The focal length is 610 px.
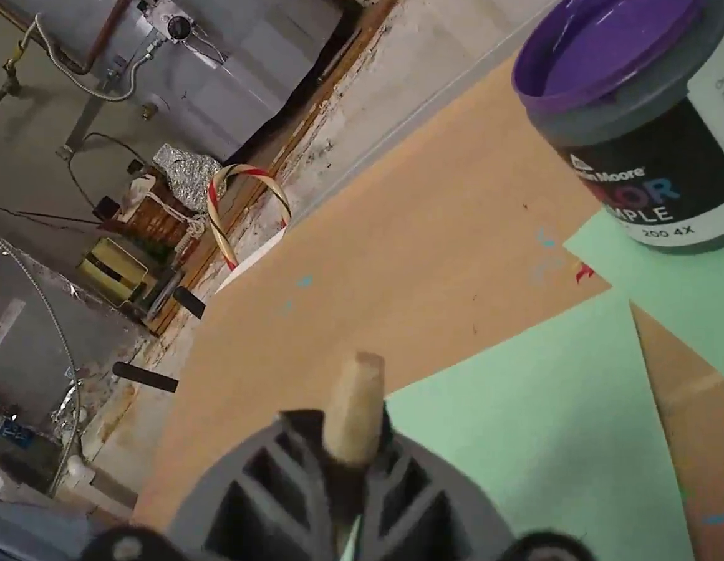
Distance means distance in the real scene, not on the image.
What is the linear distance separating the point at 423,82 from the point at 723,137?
5.153 ft

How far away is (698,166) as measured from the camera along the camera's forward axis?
0.172 m

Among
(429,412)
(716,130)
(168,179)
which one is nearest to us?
(716,130)

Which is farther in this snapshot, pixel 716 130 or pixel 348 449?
pixel 716 130

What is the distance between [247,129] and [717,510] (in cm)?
156.2

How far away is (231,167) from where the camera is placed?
133.9cm

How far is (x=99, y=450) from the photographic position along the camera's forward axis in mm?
1315

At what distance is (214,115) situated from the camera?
1578 mm

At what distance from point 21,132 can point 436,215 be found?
1926mm

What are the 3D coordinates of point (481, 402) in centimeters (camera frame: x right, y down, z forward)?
(4.7, 4.7, 23.6)

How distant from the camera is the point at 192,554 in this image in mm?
78

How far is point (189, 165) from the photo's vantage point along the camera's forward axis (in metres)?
1.702

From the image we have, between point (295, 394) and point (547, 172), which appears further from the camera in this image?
point (295, 394)

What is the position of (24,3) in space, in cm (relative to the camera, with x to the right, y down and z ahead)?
(-88.2, -72.6, 145.1)

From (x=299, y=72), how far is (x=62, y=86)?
2.953 ft

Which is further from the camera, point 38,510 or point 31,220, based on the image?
point 31,220

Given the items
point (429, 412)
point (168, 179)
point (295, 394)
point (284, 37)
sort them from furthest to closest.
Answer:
point (168, 179), point (284, 37), point (295, 394), point (429, 412)

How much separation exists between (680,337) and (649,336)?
1.1 centimetres

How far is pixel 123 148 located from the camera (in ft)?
6.393

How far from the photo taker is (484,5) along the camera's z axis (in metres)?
1.546

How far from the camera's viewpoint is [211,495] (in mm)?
92

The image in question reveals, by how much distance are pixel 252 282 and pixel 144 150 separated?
1646 mm

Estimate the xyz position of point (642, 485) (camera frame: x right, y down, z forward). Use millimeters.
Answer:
(80, 58, 168)
